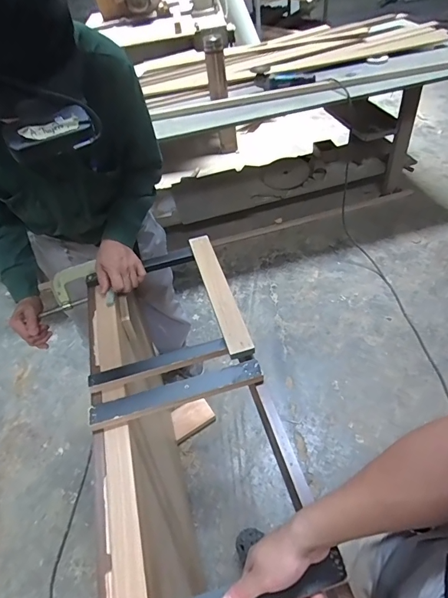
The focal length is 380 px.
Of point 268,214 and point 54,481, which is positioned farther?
point 268,214

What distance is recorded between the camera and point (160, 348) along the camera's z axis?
1.549m

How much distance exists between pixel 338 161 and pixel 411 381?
1.268 m

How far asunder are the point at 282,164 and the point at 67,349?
5.058 feet

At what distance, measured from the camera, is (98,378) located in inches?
26.05

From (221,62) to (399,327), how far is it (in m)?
1.318

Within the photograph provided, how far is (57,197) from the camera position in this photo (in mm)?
786

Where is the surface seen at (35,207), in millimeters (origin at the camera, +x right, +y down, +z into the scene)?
(-397, -193, 791)

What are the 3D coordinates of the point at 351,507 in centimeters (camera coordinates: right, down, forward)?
(12.9, 21.1, 38.9)

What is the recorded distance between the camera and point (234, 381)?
24.91 inches

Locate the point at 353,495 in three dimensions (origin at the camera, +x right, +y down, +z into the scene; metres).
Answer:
(0.131, 0.199, 0.387)

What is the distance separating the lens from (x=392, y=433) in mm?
1346

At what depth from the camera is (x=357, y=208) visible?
7.044 ft

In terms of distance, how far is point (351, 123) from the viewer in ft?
6.295

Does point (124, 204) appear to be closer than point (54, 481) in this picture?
Yes

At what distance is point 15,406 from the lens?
1.550 metres

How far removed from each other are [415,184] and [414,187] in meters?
0.036

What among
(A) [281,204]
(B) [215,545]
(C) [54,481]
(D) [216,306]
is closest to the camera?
(D) [216,306]

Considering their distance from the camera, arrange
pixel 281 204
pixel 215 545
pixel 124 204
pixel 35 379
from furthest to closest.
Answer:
pixel 281 204
pixel 35 379
pixel 215 545
pixel 124 204

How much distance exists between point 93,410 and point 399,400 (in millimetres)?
1199

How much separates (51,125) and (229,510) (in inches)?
47.61

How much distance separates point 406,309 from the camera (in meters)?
1.681

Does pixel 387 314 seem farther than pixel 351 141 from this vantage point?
No
